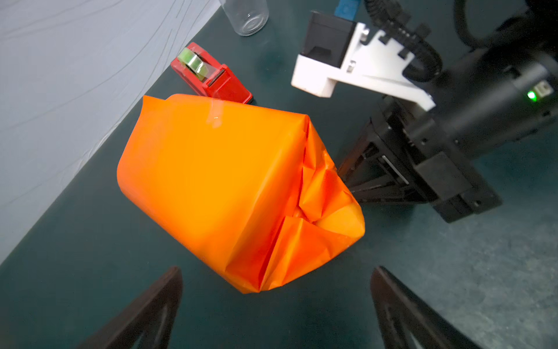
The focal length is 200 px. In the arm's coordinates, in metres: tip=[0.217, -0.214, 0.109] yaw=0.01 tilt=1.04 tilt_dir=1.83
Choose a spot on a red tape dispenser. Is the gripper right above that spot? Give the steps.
Red tape dispenser: at (210, 78)
Spot straight below the gripper: (318, 286)
Offset right in the picture ≈ -0.110 m
Offset up in the picture ≈ 0.238 m
Picture right, in the arm's axes = (cos(yaw), sin(yaw)) = (cos(0.01), sin(0.01)) = (1.000, 0.010)
Picture up, in the arm's axes = (-sin(yaw), cos(yaw)) = (-0.010, 1.000)
Move = offset right × picture right + offset up × picture up = -0.110 × (1.000, 0.010) + 0.238 × (-0.010, 1.000) = (-0.112, 0.237) m
New position = tip + move = (0.217, -0.214) + (-0.112, 0.237) = (0.105, 0.023) m
Length of the move = √((-0.112)² + 0.237²) = 0.262 m
Lined up (within 0.02 m)? 0.262 ≥ 0.02, so no
